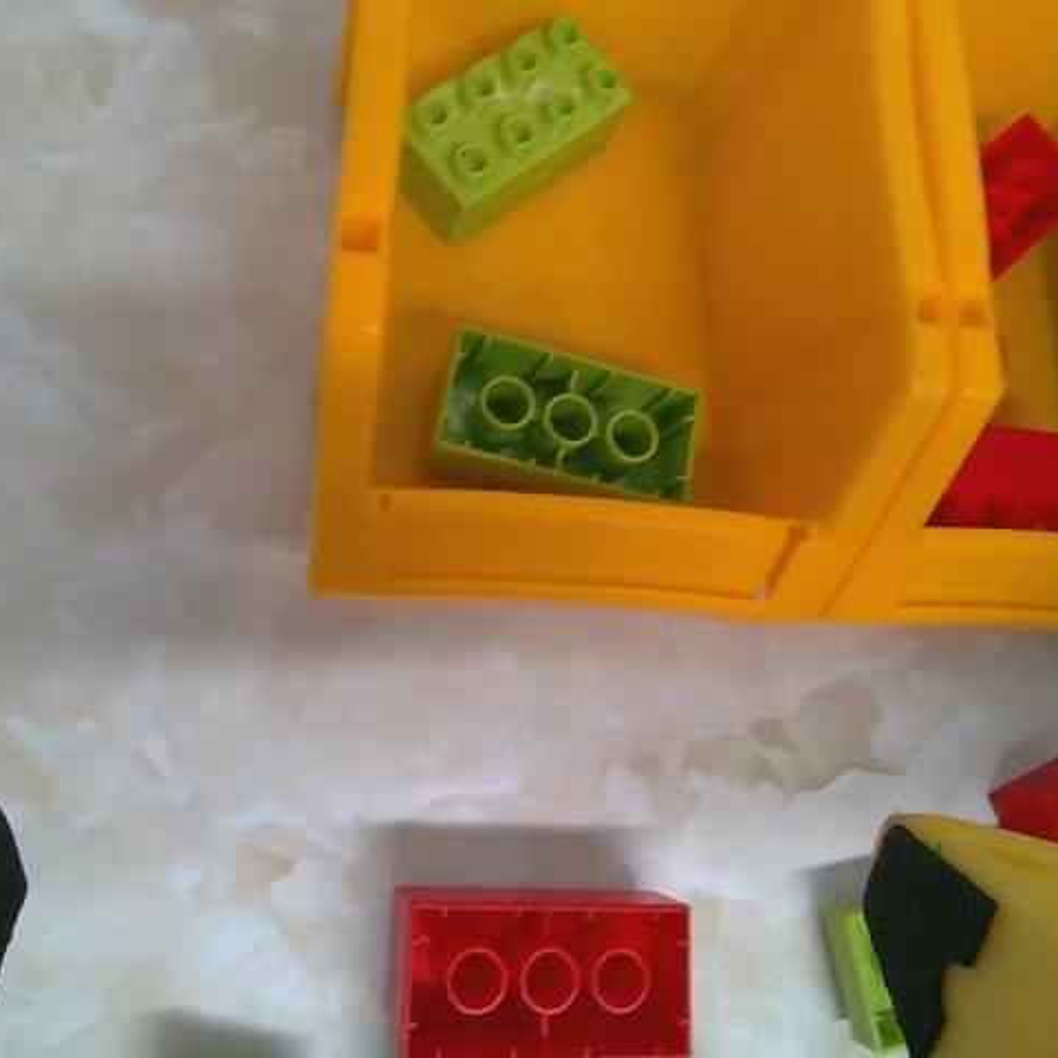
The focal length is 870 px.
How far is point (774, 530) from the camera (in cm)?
19.0
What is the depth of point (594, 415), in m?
0.211
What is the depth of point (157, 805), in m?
0.196
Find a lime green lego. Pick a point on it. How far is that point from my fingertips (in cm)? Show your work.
Where the fingertips would meet: pixel (440, 852), depth: about 9.4 cm
Lime green lego: pixel (494, 133), depth: about 22.7 cm
Ahead = object depth - fingertip depth = 22.7 - 9.4 = 13.3 cm
Right of the fingertips: about 1.5 cm
Down from the fingertips: about -14.0 cm
Total distance = sqrt(ahead^2 + right^2 + down^2) = sqrt(13.3^2 + 1.5^2 + (-14.0)^2) = 19.4 cm
